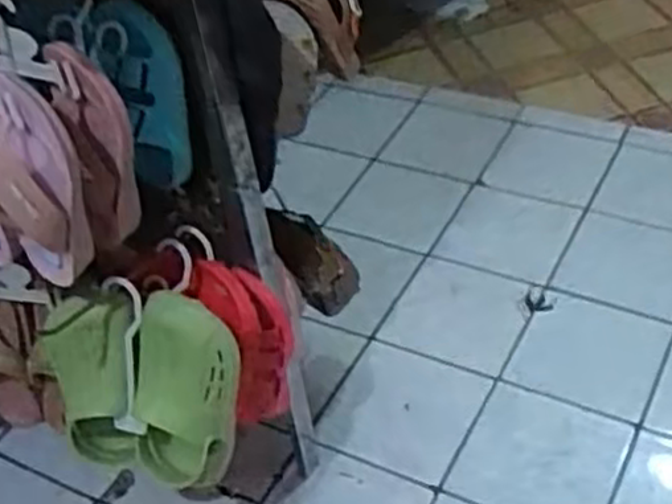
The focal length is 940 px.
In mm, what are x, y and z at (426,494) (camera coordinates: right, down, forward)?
(113, 303, 1180)

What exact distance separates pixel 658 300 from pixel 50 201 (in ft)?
3.198

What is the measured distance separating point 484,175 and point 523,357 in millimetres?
386

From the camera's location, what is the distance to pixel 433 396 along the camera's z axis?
51.01 inches

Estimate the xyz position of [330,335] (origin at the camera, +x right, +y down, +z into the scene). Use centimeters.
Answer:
(-0.9, 12.1, 137.3)

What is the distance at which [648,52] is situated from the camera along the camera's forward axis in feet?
6.276

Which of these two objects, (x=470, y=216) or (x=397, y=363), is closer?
(x=397, y=363)

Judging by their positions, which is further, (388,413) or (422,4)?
(422,4)

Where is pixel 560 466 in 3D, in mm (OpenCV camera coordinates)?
(287, 274, 1207)

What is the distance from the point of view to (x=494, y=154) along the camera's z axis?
1.661 meters

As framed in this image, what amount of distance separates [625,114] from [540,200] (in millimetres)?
312

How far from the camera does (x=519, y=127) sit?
172.0 cm

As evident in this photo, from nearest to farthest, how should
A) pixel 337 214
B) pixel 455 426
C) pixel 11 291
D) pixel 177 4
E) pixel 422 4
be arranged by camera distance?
pixel 177 4, pixel 11 291, pixel 455 426, pixel 337 214, pixel 422 4

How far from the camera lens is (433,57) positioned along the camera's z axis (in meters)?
1.902

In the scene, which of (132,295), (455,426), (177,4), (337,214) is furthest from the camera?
(337,214)

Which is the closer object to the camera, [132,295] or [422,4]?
[132,295]

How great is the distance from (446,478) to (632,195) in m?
0.651

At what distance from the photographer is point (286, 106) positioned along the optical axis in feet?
3.083

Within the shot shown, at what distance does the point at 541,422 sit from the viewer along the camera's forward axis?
126.6 centimetres

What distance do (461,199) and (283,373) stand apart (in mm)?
660

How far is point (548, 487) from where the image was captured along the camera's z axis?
3.868 feet

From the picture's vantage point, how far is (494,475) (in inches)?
47.10

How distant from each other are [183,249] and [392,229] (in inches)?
27.03
